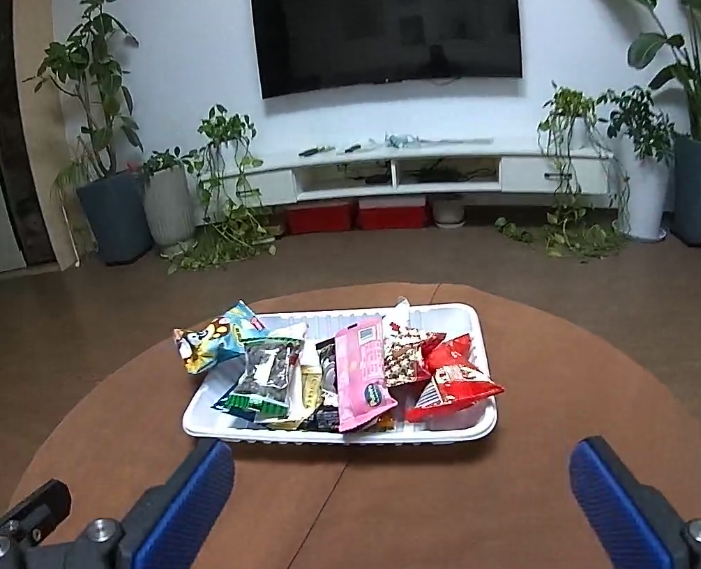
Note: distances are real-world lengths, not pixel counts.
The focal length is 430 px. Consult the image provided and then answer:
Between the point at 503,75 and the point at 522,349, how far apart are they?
1757 mm

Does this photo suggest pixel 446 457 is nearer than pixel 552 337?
Yes

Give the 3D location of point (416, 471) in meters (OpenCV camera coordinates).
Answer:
(0.049, 0.144, 0.305)

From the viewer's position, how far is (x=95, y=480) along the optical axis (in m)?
0.328

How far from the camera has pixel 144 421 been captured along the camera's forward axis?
15.84 inches

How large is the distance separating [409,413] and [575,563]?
169mm

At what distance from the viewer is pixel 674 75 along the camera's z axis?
54.38 inches

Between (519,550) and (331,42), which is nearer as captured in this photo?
(519,550)

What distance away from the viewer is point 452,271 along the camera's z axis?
164.2 centimetres

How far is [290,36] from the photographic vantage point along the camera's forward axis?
1837mm

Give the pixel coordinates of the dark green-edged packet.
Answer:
[267,374]

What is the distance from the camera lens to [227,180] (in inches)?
81.31

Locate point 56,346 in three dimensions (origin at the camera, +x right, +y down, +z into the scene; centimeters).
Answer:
(-137.5, 25.0, 163.6)

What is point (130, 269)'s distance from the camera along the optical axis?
2.314 meters

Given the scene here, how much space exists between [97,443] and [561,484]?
44.4 centimetres

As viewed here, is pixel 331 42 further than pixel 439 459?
Yes

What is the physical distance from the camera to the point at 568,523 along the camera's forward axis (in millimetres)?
232

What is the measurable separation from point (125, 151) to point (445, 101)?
183.9 centimetres

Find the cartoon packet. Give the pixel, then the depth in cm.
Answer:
(211, 343), 39.9 cm
